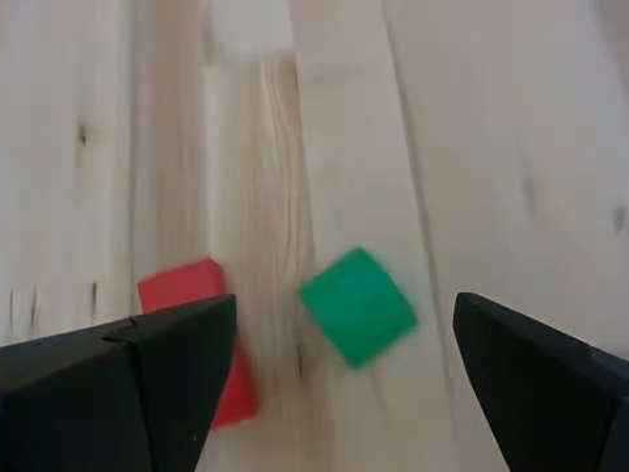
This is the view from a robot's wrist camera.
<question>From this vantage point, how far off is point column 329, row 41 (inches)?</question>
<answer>7.8 inches</answer>
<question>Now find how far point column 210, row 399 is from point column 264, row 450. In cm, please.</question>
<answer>8.1 centimeters</answer>
